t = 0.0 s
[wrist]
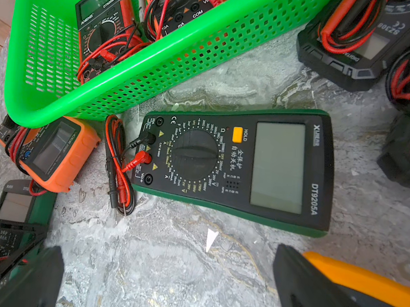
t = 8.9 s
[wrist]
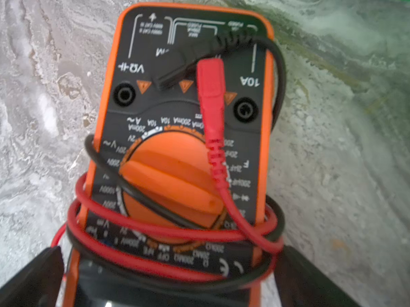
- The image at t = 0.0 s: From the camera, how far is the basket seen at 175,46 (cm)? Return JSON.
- {"estimate_cm": 15.8}
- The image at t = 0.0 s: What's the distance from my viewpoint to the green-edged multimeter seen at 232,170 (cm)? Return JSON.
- {"estimate_cm": 19.9}
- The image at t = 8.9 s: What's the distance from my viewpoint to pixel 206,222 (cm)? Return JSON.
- {"estimate_cm": 9.2}
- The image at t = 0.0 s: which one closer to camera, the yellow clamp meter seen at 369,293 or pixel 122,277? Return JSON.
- {"estimate": "yellow clamp meter seen at 369,293"}
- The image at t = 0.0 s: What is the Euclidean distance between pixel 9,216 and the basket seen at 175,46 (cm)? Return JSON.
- {"estimate_cm": 30.6}
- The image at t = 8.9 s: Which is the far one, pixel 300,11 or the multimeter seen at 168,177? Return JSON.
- {"estimate": "pixel 300,11"}
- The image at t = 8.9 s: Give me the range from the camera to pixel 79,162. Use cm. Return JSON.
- {"estimate_cm": 14.7}
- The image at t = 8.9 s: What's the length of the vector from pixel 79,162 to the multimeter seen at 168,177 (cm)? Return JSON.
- {"estimate_cm": 9.0}
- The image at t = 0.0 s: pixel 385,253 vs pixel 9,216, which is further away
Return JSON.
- {"estimate": "pixel 9,216"}
